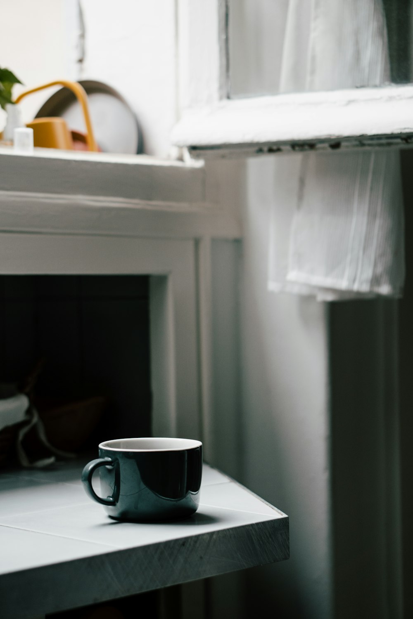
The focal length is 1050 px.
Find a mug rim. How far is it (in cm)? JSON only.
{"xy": [150, 439], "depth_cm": 107.8}
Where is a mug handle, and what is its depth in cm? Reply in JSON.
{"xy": [90, 475], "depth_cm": 102.3}
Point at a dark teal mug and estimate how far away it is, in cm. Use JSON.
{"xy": [147, 478], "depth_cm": 101.3}
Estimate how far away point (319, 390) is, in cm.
134.8
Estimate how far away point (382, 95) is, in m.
1.20
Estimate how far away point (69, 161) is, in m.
1.31
